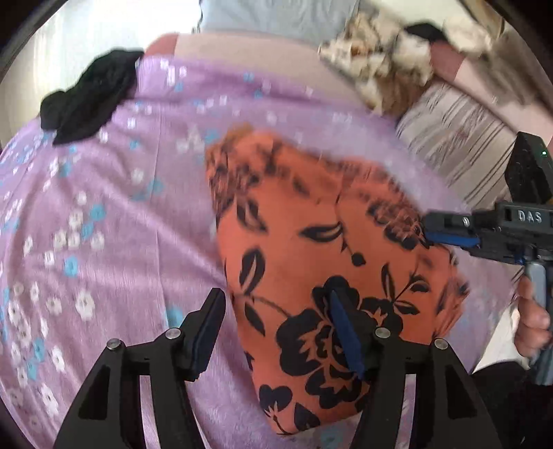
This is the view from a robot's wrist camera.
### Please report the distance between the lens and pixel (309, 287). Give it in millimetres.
About 121 millimetres

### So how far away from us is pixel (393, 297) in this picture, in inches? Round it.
About 5 inches

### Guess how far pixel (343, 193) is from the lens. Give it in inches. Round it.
About 8 inches

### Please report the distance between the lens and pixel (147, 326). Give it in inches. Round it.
About 5 inches

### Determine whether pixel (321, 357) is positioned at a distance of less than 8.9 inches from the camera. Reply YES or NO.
YES

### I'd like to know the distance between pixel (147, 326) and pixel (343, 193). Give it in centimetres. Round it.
About 21 centimetres

